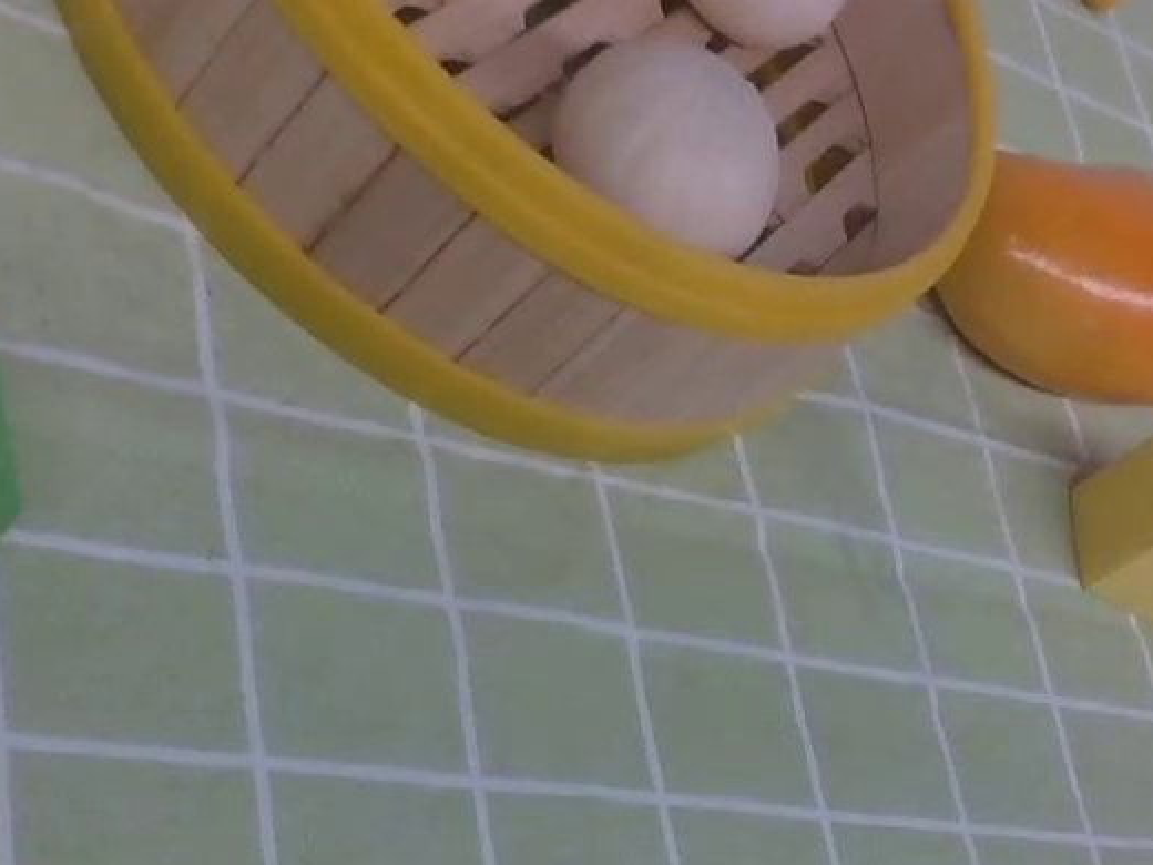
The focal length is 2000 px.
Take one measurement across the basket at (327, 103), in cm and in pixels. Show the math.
Actual span ≈ 19.3 cm
Opposite edges: (165, 186), (985, 186)
Span in pixels = 985 - 165 = 820 px
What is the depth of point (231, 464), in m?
0.399
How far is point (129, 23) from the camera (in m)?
0.401
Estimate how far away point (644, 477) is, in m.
0.477
